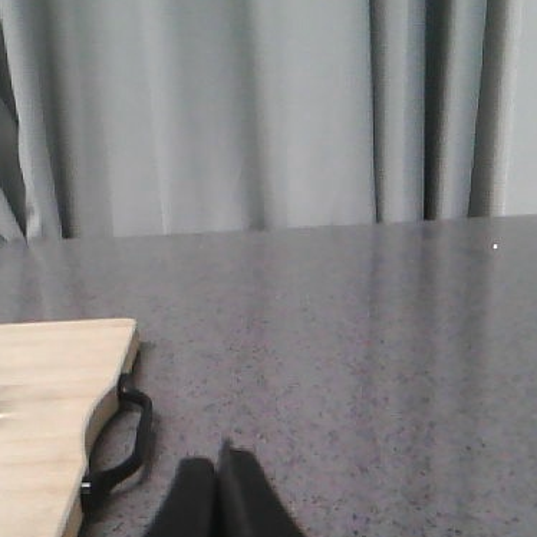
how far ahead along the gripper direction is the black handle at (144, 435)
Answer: Roughly 19.2 centimeters ahead of the tips.
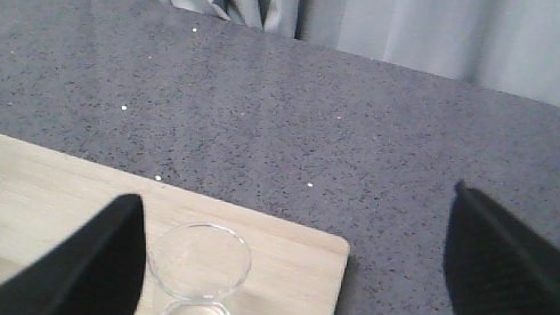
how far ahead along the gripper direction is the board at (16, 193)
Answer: Roughly 22.8 centimeters ahead of the tips.
